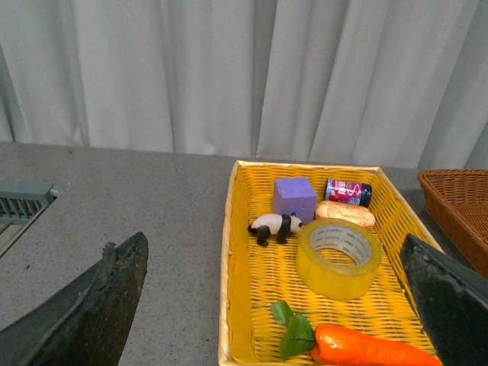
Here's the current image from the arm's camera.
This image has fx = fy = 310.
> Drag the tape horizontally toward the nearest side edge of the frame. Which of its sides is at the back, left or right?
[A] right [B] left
B
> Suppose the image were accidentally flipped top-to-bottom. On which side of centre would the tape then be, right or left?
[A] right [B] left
A
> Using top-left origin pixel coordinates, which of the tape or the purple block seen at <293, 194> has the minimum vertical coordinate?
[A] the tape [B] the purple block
B
